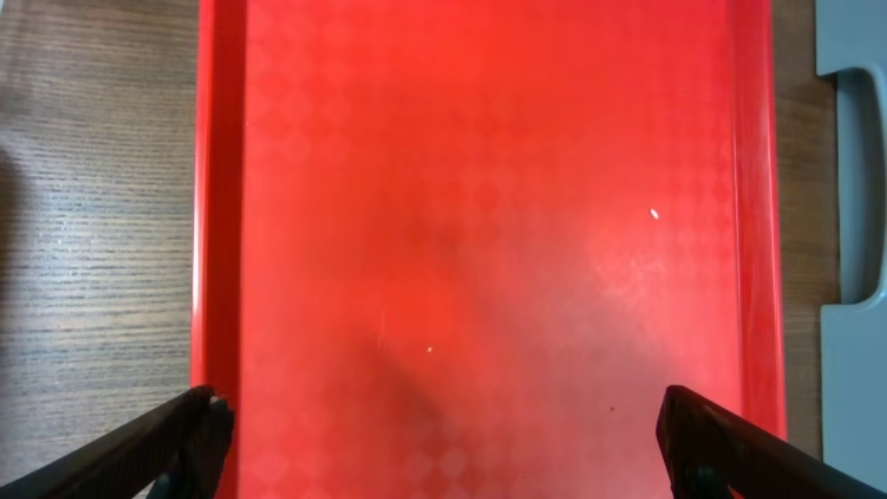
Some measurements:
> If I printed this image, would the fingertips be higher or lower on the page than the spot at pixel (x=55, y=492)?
higher
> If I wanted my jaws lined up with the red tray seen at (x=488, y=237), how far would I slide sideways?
2.2 cm to the right
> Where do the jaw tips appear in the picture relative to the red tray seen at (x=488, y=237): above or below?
below
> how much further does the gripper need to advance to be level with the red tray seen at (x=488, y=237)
12.5 cm
